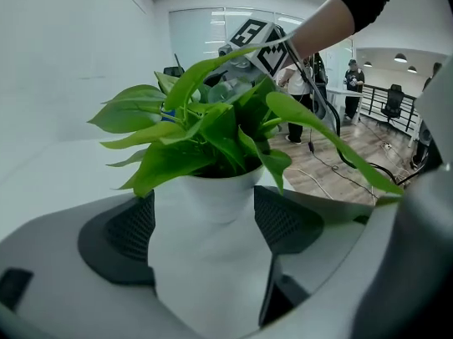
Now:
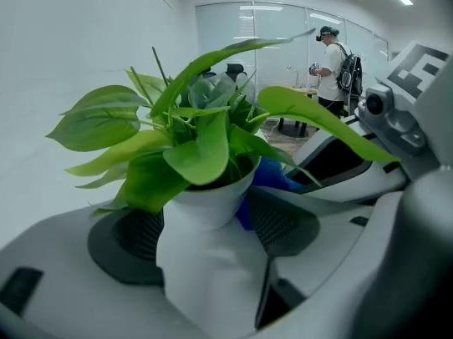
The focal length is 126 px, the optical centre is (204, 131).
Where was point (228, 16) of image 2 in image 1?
[200, 21]
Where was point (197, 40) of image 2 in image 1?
[170, 45]
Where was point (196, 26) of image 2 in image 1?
[169, 31]
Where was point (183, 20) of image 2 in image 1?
[156, 25]
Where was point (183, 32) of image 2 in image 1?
[156, 38]
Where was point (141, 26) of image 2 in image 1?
[115, 31]
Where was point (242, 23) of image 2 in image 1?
[214, 28]
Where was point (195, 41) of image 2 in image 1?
[167, 46]
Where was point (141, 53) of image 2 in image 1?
[115, 60]
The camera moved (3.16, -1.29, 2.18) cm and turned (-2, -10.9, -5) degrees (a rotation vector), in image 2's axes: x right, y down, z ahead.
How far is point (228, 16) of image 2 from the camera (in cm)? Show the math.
In image 1: (200, 21)
Lens distortion: too large to triangulate
Depth: about 172.3 cm
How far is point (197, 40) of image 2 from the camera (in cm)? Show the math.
In image 1: (170, 45)
Lens distortion: too large to triangulate
Depth: about 199.1 cm
